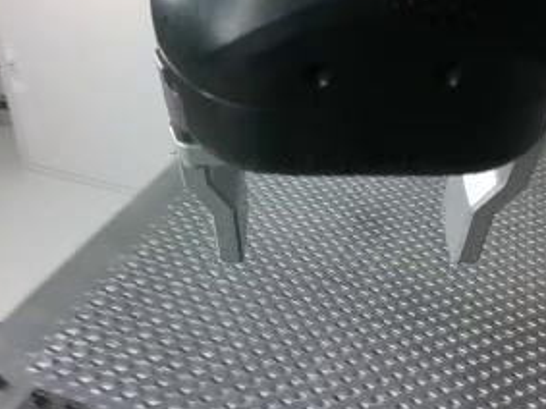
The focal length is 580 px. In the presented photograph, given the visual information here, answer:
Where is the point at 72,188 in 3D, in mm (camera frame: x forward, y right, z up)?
(2006, -668, 54)

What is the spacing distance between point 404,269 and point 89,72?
1412 millimetres

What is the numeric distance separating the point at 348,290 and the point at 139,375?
21.5cm

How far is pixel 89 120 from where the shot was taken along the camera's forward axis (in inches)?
73.68

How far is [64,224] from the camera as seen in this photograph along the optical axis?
1845mm

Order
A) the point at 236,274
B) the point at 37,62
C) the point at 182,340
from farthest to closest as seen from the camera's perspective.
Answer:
1. the point at 37,62
2. the point at 236,274
3. the point at 182,340

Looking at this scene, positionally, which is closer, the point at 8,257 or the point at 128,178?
the point at 8,257

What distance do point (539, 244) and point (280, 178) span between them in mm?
322

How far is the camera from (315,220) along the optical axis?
2.233ft

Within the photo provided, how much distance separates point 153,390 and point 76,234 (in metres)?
1.417

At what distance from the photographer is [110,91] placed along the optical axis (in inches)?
69.95

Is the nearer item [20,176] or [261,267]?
[261,267]

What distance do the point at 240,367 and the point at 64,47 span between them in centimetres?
149.9

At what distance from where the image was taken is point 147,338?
523 millimetres

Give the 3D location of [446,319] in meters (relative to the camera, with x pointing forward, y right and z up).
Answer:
(0.554, 0.167, -0.111)

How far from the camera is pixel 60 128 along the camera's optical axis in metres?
1.935

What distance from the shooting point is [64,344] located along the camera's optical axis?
20.27 inches

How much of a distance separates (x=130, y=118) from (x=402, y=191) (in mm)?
1240

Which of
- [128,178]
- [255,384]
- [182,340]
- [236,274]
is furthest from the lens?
[128,178]

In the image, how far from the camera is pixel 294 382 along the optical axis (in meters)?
0.488

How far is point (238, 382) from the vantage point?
485mm

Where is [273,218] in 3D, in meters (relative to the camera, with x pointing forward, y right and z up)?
(0.680, 0.000, -0.017)

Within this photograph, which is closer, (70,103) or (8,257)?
(8,257)
